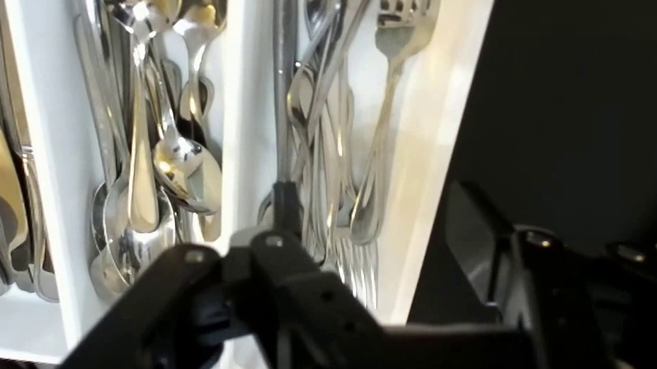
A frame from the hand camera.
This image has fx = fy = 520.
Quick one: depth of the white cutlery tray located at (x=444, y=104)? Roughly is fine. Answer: I'd say 23 centimetres.
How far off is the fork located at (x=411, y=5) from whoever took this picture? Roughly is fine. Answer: Estimated at 23 centimetres.
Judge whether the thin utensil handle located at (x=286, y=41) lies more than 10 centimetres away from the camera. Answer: yes
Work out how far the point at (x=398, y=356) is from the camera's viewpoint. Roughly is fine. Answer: Its depth is about 8 centimetres.
